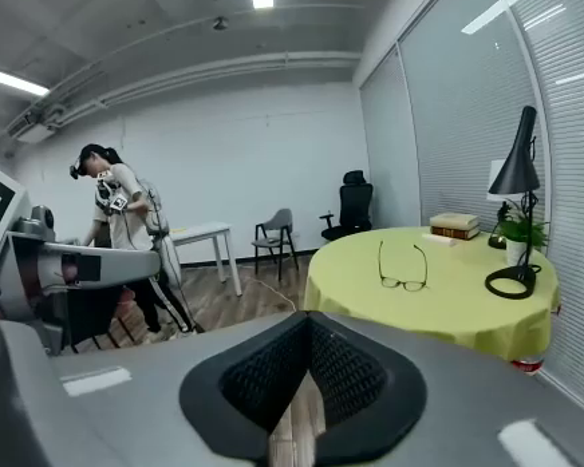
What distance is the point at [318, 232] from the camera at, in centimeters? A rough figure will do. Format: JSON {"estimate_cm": 303}
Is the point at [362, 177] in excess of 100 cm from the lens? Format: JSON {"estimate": true}
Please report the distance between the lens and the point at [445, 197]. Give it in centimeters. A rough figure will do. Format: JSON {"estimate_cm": 125}
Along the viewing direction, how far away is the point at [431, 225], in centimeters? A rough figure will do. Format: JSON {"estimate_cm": 97}
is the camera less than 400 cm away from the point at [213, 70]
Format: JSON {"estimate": true}
